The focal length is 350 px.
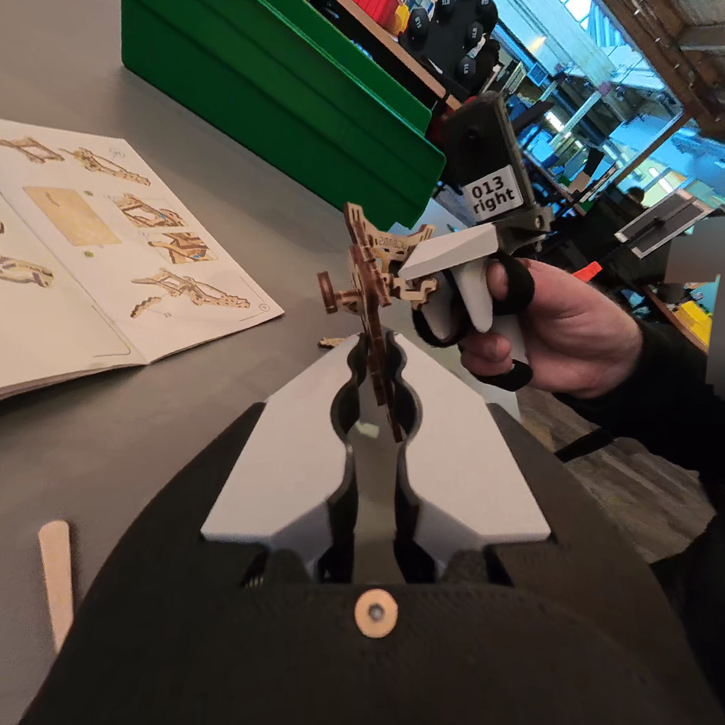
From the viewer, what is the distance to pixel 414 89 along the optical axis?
4.665 feet

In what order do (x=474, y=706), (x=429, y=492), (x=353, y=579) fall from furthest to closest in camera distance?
(x=353, y=579), (x=429, y=492), (x=474, y=706)

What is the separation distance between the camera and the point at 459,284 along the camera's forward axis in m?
0.186

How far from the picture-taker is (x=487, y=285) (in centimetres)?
20.3

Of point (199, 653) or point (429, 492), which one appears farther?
point (429, 492)

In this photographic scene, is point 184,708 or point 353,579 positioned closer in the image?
point 184,708

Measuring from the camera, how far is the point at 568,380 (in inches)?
9.84

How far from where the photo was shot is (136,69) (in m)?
0.308

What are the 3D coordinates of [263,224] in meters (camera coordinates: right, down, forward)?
(-0.077, -0.107, 0.281)

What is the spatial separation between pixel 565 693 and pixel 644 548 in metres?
2.279

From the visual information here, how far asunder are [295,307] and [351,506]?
0.187m

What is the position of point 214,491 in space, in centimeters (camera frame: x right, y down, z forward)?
(-3.0, 2.6, 7.2)

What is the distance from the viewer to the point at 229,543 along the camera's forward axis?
63 mm

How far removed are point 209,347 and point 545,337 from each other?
0.214m

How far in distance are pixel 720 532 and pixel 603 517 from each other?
262 millimetres

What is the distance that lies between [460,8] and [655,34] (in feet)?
19.287

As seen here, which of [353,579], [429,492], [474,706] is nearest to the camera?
[474,706]

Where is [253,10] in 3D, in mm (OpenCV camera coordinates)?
(-80, -258, 268)

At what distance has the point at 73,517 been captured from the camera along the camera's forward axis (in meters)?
0.117

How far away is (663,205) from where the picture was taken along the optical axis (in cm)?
160.7

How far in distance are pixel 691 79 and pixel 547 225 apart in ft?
24.682

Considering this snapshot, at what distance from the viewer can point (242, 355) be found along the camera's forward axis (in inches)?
7.61

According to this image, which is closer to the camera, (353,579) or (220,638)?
(220,638)
